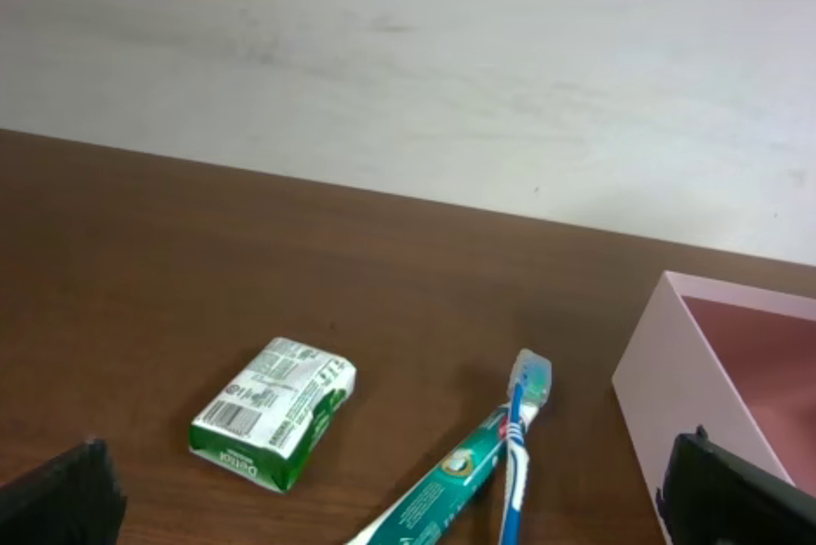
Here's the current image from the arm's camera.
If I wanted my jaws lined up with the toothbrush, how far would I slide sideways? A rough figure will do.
right 3 inches
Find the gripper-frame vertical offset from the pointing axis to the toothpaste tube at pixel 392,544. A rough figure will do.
down 6 inches
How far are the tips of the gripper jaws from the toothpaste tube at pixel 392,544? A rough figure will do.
7 inches
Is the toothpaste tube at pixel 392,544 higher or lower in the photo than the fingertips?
lower
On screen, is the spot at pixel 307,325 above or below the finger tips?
above
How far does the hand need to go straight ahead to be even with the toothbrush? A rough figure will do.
8 inches
